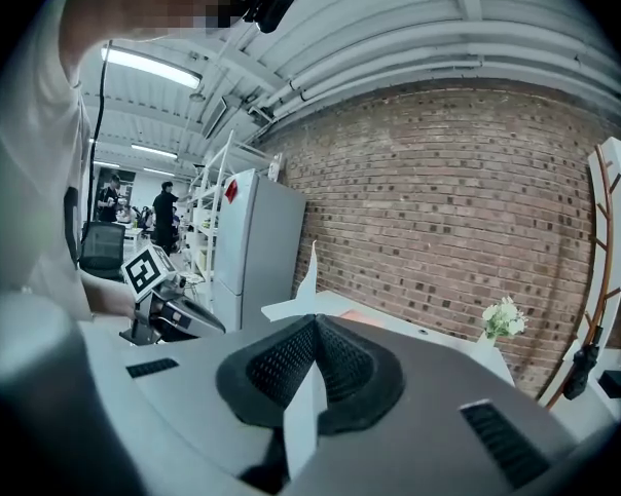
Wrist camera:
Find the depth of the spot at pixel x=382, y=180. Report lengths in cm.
The depth is 96.0 cm.
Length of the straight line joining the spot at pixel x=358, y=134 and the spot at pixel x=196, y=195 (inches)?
Looks like 106.1 in.
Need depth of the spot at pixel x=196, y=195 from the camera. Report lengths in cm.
Somewhere near 230.8 cm.
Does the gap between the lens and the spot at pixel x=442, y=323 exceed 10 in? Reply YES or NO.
YES
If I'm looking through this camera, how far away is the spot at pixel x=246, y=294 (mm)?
Approximately 1066 mm.
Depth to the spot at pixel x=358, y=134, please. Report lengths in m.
I'd say 1.081 m.
